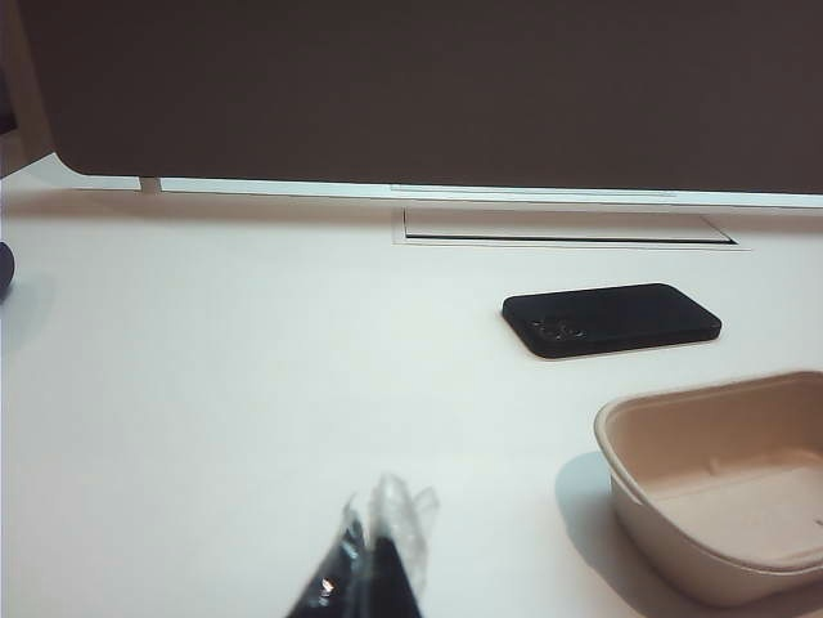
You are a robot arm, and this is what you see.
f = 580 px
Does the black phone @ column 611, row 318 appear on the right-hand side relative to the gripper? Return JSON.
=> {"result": true}
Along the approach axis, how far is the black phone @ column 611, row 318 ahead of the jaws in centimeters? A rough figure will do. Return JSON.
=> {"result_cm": 35}
